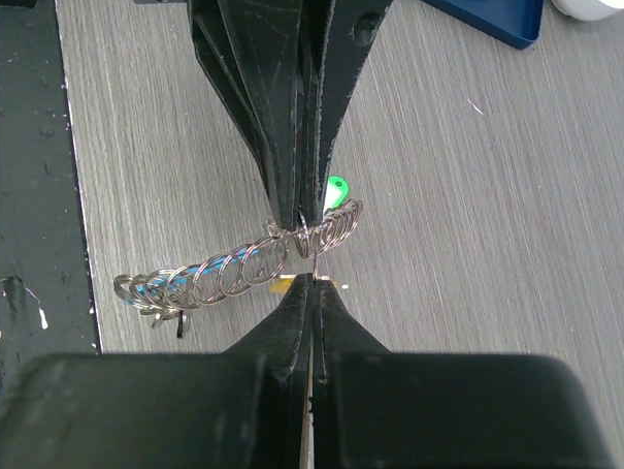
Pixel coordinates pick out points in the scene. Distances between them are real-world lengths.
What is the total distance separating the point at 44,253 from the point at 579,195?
51.2cm

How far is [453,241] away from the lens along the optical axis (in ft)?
1.252

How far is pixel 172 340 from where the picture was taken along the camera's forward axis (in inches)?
11.67

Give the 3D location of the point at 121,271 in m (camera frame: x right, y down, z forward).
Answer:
(-0.138, 0.026, 0.293)

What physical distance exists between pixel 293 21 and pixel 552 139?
1.446 feet

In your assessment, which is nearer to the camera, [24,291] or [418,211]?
[24,291]

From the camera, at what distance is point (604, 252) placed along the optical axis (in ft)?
1.439

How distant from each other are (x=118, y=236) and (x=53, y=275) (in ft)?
0.161

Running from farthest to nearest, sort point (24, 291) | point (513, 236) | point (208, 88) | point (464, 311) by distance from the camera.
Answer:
point (513, 236) → point (464, 311) → point (208, 88) → point (24, 291)

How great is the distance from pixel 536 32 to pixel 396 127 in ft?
0.712

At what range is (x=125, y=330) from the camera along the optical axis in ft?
0.945

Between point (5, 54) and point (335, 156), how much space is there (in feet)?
0.842

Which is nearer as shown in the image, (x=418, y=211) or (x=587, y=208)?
(x=418, y=211)

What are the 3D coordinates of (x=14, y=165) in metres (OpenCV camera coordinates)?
(-0.207, -0.048, 0.284)

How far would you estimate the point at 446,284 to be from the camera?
37.2cm

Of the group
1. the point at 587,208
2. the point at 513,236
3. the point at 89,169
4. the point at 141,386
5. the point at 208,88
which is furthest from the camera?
the point at 587,208

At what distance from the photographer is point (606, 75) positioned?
48.6 cm

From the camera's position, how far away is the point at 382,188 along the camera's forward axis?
36.7 centimetres

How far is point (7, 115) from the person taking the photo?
0.942ft

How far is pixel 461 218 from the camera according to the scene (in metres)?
0.388

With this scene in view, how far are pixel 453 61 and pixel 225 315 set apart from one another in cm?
34.0

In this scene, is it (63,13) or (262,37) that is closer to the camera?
(262,37)

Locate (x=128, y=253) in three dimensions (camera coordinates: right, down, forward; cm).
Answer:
(-13.4, 1.4, 29.7)
